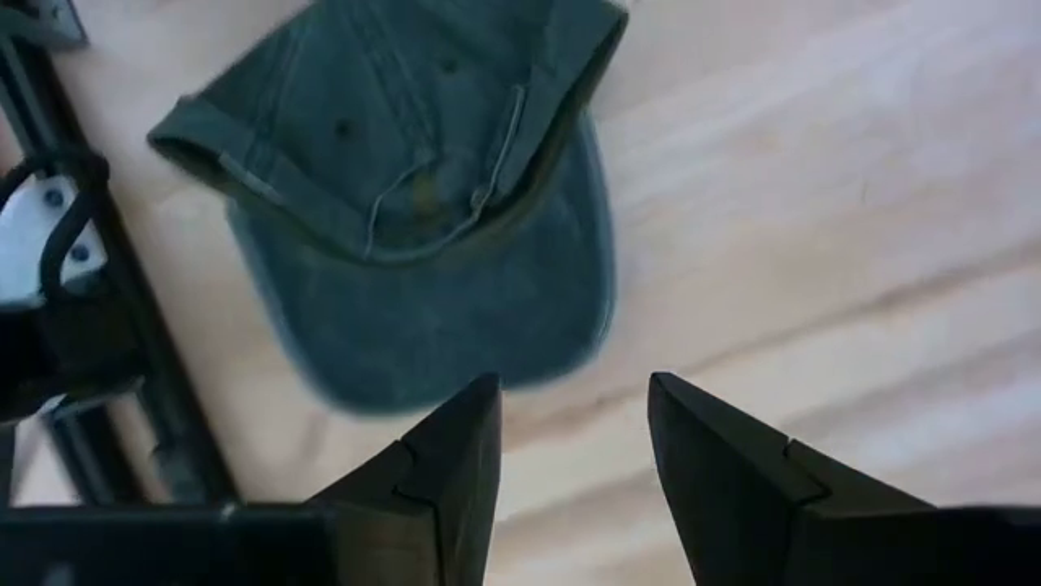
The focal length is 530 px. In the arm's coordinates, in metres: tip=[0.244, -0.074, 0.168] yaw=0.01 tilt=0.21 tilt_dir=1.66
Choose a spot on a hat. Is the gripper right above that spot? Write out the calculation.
Hat: pixel (387, 137)
Spot straight below the gripper: (551, 291)
Gap right in the picture ~ -0.085 m
Gap up in the picture ~ 0.079 m
Picture right, in the arm's axes = (cos(yaw), sin(yaw)) = (cos(0.01), sin(0.01)) = (1.000, 0.010)
Picture up, in the arm's axes = (-sin(yaw), cos(yaw)) = (-0.010, 1.000)
Move = gap right * picture right + gap up * picture up = -0.085 * (1.000, 0.010) + 0.079 * (-0.010, 1.000) = (-0.086, 0.078) m
Target = tip + move = (0.244, -0.074) + (-0.086, 0.078) = (0.158, 0.004) m
Length of the move = sqrt((-0.086)**2 + 0.078**2) = 0.116 m
Lined up (within 0.02 m)? 0.116 >= 0.02, so no
